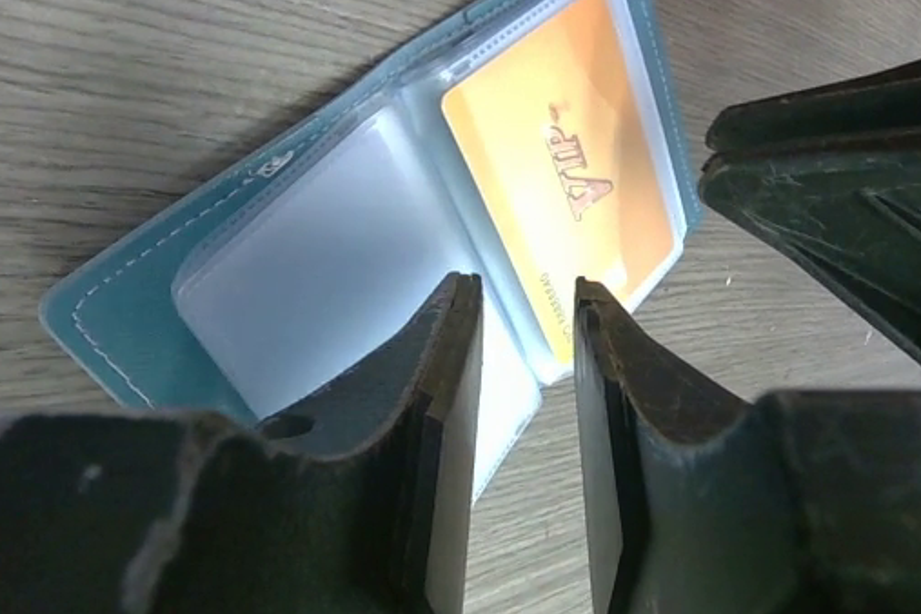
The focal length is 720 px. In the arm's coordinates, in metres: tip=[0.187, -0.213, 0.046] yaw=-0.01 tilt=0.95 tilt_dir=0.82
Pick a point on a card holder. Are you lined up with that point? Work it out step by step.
Card holder: at (267, 280)
Spot straight below the gripper: (460, 273)
Offset right in the picture: about -0.045 m
Offset up in the picture: about 0.009 m
Picture right, in the arm's axes = (cos(yaw), sin(yaw)) = (cos(-0.01), sin(-0.01)) = (1.000, -0.010)
Picture up, in the arm's axes = (-sin(yaw), cos(yaw)) = (0.010, 1.000)
Move = offset right * picture right + offset up * picture up = -0.045 * (1.000, -0.010) + 0.009 * (0.010, 1.000) = (-0.045, 0.009) m
Target = tip + move = (0.187, -0.213) + (-0.045, 0.009) = (0.142, -0.204) m
Distance to move = sqrt((-0.045)^2 + 0.009^2) = 0.046 m
Lined up (within 0.02 m)? 0.046 >= 0.02, so no
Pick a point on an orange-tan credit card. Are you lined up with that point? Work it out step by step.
Orange-tan credit card: at (545, 120)
Spot straight below the gripper: (460, 273)
Offset right in the picture: about 0.024 m
Offset up in the picture: about 0.033 m
Picture right, in the arm's axes = (cos(yaw), sin(yaw)) = (cos(-0.01), sin(-0.01)) = (1.000, -0.010)
Picture up, in the arm's axes = (-sin(yaw), cos(yaw)) = (0.010, 1.000)
Move = offset right * picture right + offset up * picture up = 0.024 * (1.000, -0.010) + 0.033 * (0.010, 1.000) = (0.024, 0.033) m
Target = tip + move = (0.187, -0.213) + (0.024, 0.033) = (0.211, -0.180) m
Distance to move = sqrt(0.024^2 + 0.033^2) = 0.041 m
Lined up (within 0.02 m)? 0.041 >= 0.02, so no
